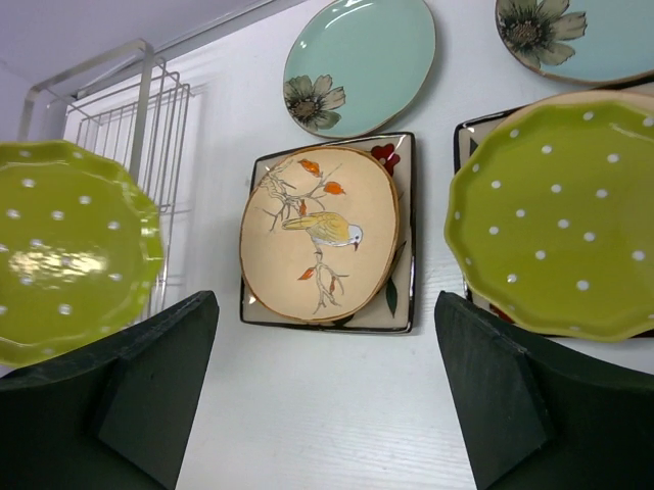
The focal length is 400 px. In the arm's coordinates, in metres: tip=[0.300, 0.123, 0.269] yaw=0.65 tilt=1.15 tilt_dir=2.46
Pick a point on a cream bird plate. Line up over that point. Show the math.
Cream bird plate: at (319, 230)
Spot straight below the gripper: (462, 323)
Gap right in the picture ≈ -0.142 m
Gap up in the picture ≈ 0.104 m
Picture right, in the arm's axes = (cos(yaw), sin(yaw)) = (cos(0.65), sin(0.65)) = (0.796, 0.605)
Picture up, in the arm's axes = (-sin(yaw), cos(yaw)) = (-0.605, 0.796)
Move = gap right * picture right + gap up * picture up = -0.142 * (0.796, 0.605) + 0.104 * (-0.605, 0.796) = (-0.176, -0.003) m
Target = tip + move = (0.300, 0.123) + (-0.176, -0.003) = (0.124, 0.120) m
Length of the move = sqrt((-0.176)^2 + (-0.003)^2) = 0.176 m
Already lined up (within 0.02 m)? 0.176 >= 0.02, so no
